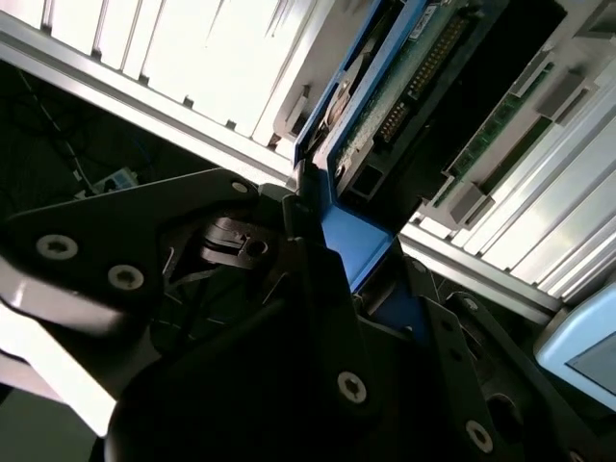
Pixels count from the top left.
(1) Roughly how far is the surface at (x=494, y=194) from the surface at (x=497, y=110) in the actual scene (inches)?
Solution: Roughly 3.3 inches
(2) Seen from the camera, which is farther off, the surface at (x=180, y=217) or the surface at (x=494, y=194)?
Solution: The surface at (x=494, y=194)
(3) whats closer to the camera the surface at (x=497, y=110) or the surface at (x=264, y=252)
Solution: The surface at (x=264, y=252)
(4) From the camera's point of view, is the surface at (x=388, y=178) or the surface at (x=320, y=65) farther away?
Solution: The surface at (x=320, y=65)
